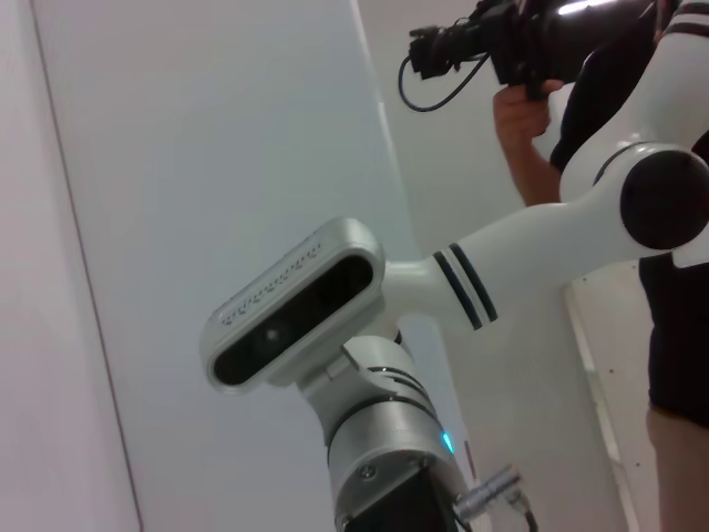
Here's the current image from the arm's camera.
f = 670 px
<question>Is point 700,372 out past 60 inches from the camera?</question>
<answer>no</answer>
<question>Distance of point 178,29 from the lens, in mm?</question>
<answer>778 millimetres</answer>
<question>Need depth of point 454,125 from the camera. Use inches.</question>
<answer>79.0 inches</answer>
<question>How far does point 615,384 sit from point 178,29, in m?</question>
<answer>1.692 metres</answer>
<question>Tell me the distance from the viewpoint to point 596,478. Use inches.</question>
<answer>78.9 inches</answer>
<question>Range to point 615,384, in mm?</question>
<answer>2010 millimetres</answer>
